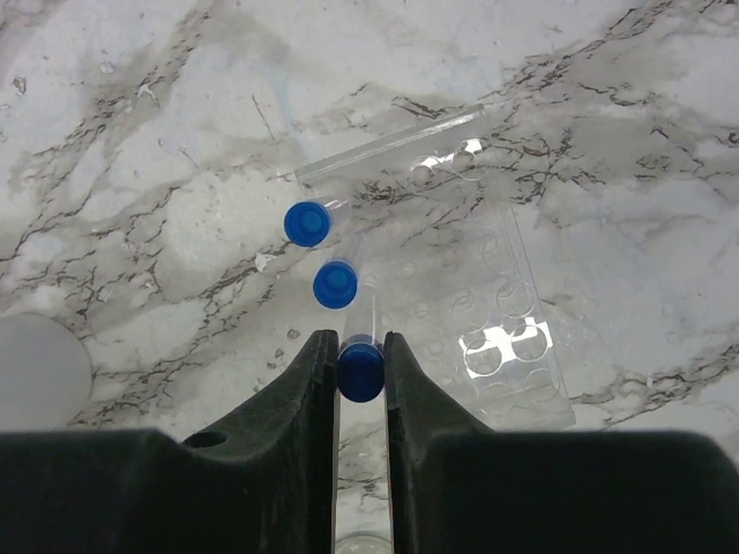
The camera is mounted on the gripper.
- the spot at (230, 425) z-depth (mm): 82
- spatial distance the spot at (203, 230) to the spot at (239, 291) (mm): 32
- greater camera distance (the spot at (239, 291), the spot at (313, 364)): spot at (239, 291)
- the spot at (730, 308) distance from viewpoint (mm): 223
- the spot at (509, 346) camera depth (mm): 232
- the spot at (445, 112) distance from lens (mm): 217
